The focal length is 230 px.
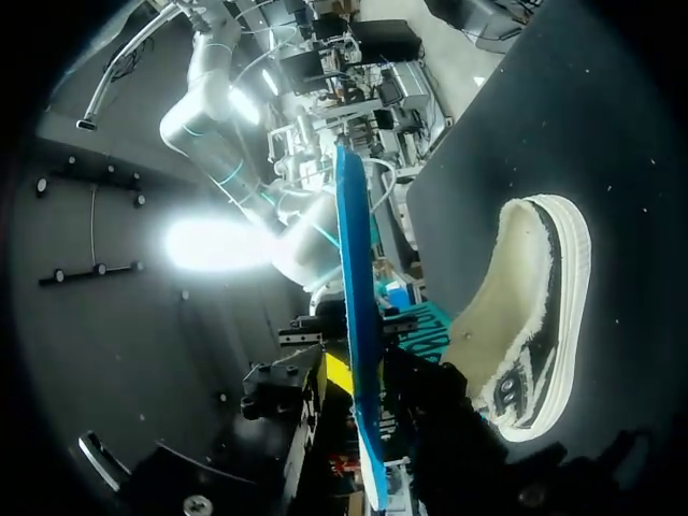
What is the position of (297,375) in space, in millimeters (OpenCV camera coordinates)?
(-20, 41, 75)

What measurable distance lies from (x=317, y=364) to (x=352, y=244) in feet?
0.17

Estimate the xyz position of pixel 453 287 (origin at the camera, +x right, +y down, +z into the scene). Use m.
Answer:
(0.212, 0.048, 0.439)

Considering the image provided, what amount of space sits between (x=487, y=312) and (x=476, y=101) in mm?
222

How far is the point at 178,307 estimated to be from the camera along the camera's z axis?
1.57 meters

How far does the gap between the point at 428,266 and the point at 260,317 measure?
268.8 centimetres

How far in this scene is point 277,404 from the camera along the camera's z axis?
6.5 centimetres

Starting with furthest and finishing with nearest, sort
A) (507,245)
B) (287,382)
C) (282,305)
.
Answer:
(282,305) > (507,245) > (287,382)

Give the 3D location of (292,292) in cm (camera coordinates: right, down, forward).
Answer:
(-101.3, 49.5, 382.7)

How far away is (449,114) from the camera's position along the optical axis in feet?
4.15

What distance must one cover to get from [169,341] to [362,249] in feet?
6.94

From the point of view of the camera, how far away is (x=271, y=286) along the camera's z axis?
322.0cm

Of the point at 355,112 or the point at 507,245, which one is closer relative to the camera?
the point at 507,245

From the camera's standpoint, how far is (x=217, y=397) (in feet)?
5.57

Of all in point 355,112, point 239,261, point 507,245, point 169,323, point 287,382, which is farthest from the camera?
point 239,261

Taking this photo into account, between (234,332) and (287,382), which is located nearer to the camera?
(287,382)

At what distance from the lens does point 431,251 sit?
54.9cm

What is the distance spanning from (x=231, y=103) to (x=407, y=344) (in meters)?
0.68

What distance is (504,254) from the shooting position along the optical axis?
0.14 m

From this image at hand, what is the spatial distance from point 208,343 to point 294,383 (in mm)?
2352

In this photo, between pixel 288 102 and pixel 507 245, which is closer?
pixel 507 245

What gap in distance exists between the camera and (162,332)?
1.33 m

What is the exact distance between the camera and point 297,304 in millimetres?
3900
